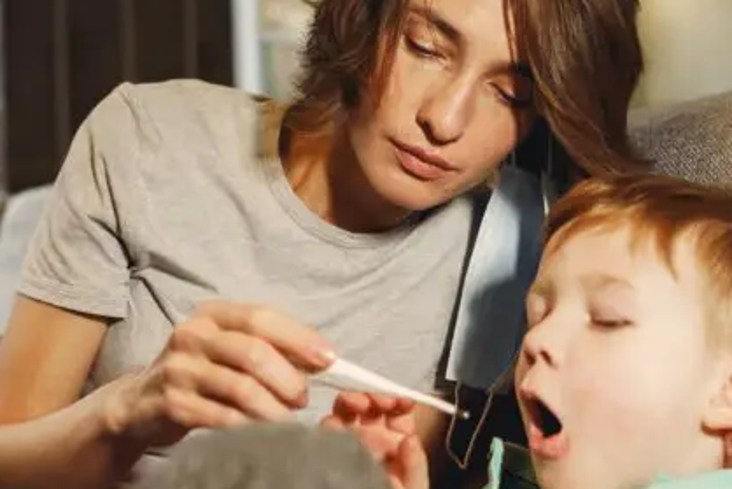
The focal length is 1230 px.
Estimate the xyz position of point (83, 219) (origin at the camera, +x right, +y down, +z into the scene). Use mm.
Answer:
(-301, -26, 1318)

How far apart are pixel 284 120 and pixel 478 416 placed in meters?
0.40

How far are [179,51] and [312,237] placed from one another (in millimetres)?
2505

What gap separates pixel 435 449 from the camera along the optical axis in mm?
1291

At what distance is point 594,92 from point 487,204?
7.9 inches

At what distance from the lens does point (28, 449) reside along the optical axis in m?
1.16

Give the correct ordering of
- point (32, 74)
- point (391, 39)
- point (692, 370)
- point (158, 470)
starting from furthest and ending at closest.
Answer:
point (32, 74) > point (391, 39) > point (692, 370) > point (158, 470)

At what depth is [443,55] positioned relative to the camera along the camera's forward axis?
1219mm

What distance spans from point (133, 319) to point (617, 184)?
1.80 ft

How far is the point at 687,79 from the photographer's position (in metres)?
5.98

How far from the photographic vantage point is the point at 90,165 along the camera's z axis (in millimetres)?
1349

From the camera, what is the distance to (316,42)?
1371mm

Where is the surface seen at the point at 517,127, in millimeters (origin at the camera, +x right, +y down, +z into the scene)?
(155, -120, 1255)

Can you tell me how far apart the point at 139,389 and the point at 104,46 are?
8.99 feet

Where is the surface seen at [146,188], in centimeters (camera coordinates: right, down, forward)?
(-24, -6, 133)

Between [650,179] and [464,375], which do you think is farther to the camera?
[464,375]

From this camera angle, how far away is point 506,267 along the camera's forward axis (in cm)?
135

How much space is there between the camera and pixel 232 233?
1344 mm

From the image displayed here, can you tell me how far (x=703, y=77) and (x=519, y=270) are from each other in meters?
4.87

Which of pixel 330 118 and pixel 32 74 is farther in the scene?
pixel 32 74

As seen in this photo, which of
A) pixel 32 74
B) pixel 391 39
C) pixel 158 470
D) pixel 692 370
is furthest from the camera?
pixel 32 74

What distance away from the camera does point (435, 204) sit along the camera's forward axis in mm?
1305

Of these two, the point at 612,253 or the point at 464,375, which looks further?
the point at 464,375
